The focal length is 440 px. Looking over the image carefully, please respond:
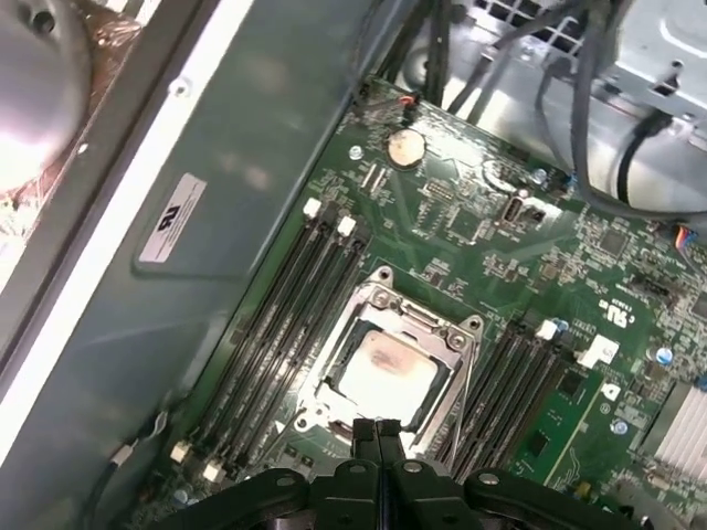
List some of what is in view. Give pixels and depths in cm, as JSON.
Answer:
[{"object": "cpu cover", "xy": [425, 314], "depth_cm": 23.4}, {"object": "motherboard", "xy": [498, 253], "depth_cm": 23.8}]

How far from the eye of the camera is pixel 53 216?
0.097m

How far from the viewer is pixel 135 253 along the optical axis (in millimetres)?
127

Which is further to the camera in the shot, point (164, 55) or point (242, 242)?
point (242, 242)

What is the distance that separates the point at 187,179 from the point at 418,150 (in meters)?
0.140

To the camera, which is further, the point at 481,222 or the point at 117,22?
the point at 117,22

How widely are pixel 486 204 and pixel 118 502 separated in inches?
9.84

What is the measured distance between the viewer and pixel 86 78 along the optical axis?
27.0cm

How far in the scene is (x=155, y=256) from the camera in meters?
0.139

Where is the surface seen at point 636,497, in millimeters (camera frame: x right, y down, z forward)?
(129, 102, 195)

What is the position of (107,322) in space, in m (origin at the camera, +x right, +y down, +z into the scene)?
(-0.074, 0.016, 0.132)

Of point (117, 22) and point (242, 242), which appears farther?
point (117, 22)

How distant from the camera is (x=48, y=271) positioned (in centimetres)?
9.7

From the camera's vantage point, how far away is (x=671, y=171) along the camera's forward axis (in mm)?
247

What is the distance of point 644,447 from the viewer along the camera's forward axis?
8.95 inches

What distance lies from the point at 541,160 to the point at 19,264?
0.771 ft

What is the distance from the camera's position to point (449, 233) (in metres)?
0.240

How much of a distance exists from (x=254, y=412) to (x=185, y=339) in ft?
0.211
